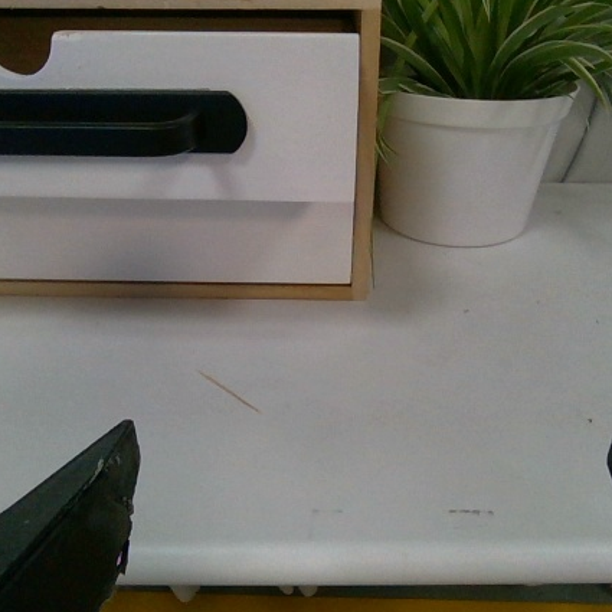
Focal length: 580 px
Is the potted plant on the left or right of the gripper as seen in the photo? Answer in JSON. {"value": "right"}
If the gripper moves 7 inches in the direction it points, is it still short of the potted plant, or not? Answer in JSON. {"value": true}
